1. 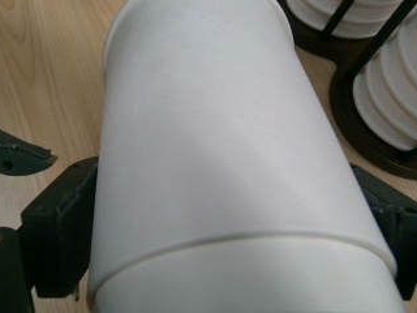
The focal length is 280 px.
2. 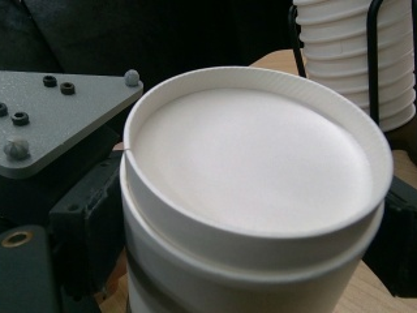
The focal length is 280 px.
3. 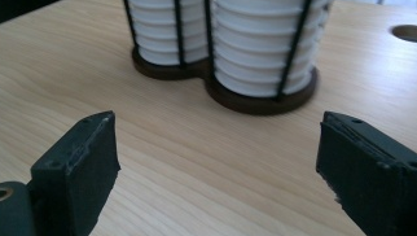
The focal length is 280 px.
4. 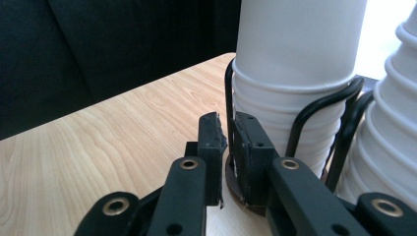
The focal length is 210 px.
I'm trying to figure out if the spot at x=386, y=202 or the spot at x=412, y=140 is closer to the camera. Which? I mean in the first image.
the spot at x=386, y=202

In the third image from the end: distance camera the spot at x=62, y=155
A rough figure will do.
approximately 9 centimeters

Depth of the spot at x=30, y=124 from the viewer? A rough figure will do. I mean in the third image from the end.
approximately 8 centimeters

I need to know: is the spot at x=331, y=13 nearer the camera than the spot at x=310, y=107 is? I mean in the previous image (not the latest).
no

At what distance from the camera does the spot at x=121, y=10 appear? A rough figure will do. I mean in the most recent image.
approximately 99 centimeters

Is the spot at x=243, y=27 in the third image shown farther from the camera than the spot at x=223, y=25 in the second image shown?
no

